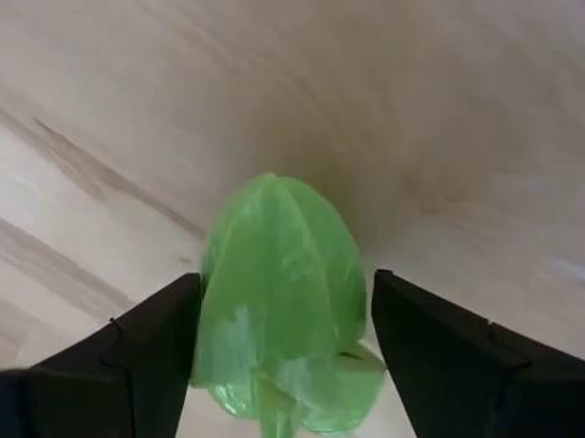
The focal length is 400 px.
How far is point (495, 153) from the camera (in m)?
0.094
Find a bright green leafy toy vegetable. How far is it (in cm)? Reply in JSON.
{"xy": [287, 370], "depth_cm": 9.1}
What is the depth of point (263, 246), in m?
0.092
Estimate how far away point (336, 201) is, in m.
0.110
